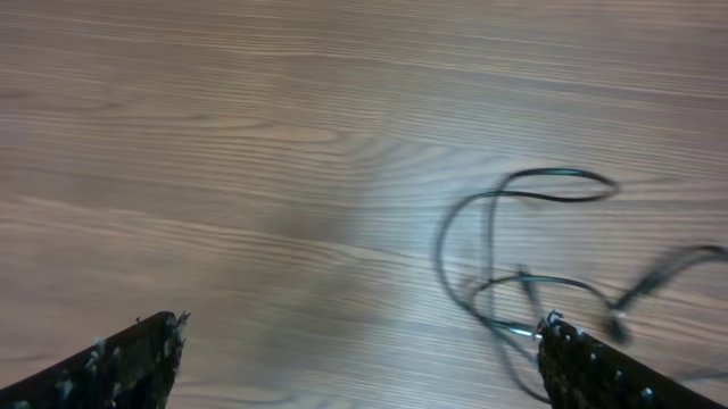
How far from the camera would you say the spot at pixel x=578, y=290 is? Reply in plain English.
Its depth is about 38.9 centimetres.
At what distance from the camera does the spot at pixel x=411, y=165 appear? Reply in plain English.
About 40.8 centimetres from the camera.
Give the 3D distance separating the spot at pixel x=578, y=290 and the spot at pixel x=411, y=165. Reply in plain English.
I'd say 22.2 centimetres.
